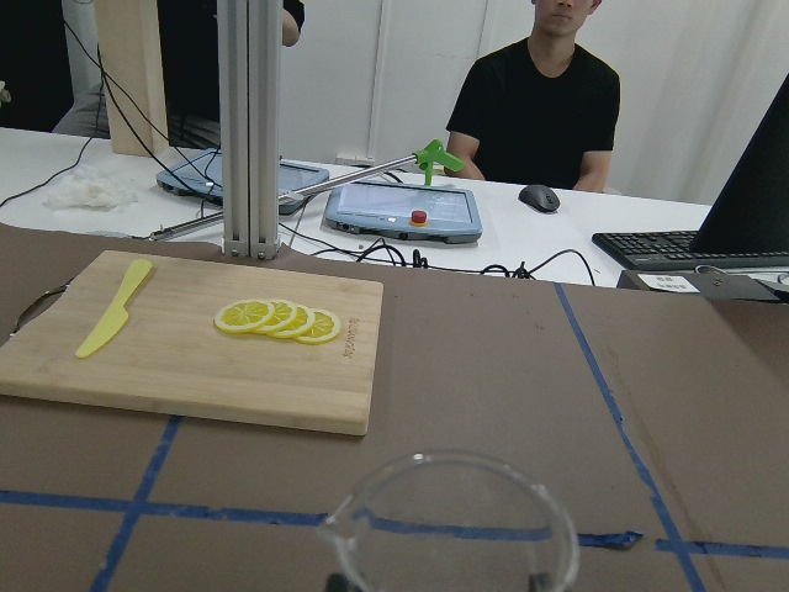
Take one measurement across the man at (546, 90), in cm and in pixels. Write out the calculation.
Actual size ~ 43.7 cm
Edges: (465, 81), (618, 98)
Size in pixels = sqrt((618 - 465)**2 + (98 - 81)**2) = 154 px
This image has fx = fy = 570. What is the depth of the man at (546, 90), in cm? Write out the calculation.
Depth = focal length * actual size / size in pixels = 570 * 43.7 / 154 = 161.7 cm
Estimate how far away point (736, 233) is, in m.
0.808
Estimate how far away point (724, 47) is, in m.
2.123
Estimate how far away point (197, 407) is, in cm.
47.2
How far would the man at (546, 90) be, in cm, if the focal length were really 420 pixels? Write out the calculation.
Depth = focal length * actual size / size in pixels = 420 * 43.7 / 154 = 119.2 cm
